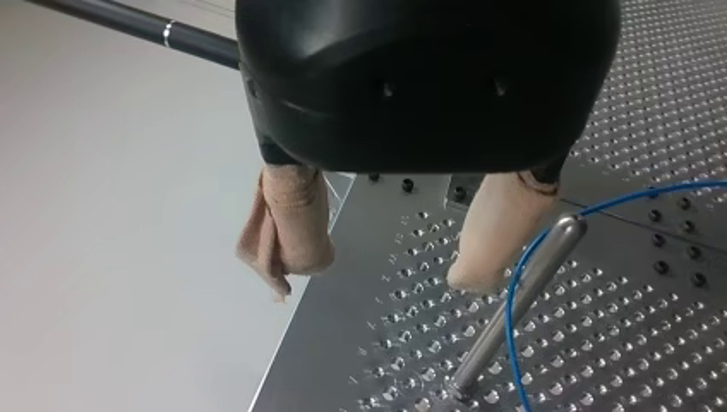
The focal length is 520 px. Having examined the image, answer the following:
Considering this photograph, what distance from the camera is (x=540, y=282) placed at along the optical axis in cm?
22.5

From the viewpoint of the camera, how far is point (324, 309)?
342mm

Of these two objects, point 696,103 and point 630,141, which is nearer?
point 630,141

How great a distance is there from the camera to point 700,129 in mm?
564

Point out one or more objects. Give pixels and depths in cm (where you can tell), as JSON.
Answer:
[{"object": "cable", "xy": [511, 330]}, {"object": "metal post", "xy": [525, 296], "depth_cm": 23.5}]

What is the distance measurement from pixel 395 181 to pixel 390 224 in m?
0.048

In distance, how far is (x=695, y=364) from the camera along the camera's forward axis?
36.3cm

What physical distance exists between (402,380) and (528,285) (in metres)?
0.124

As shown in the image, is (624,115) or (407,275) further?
(624,115)

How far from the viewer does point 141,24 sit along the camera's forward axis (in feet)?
1.864

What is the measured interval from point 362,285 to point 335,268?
0.076 feet

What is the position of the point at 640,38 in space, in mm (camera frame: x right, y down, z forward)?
(354, -240, 683)

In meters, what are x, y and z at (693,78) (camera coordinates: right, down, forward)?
(0.396, -0.176, 0.637)

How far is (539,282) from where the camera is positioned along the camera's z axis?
8.87 inches

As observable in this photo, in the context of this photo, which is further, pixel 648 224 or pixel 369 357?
pixel 648 224

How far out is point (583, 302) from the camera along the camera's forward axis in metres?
0.382

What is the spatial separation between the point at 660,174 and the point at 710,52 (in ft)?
1.044

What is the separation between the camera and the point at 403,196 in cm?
42.3
